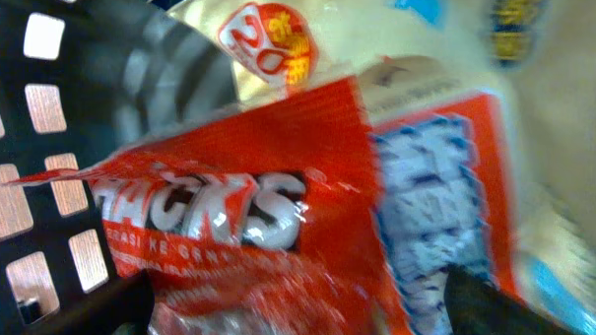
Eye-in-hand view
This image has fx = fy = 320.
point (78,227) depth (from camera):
13.8 cm
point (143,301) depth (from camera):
9.6 cm
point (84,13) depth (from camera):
13.0 cm
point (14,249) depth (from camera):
11.7 cm
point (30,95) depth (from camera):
12.4 cm
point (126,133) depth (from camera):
15.2 cm
